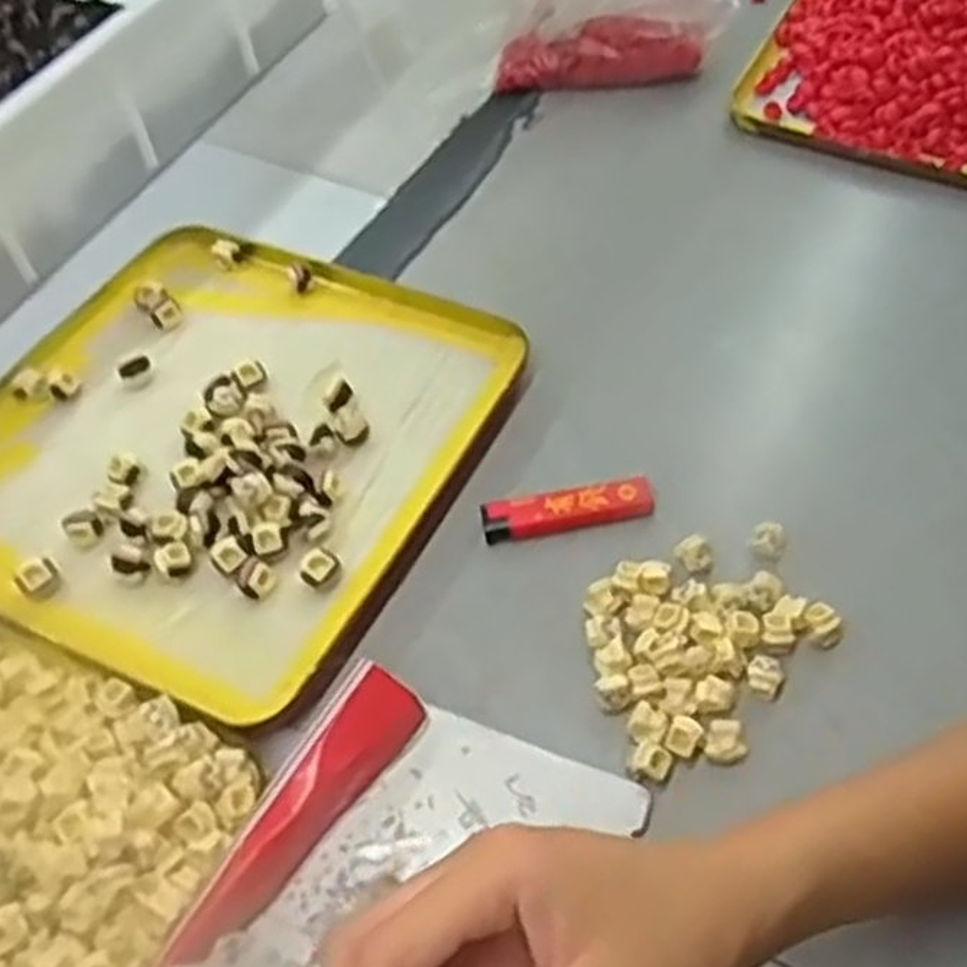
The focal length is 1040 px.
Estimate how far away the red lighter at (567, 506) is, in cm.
48.7
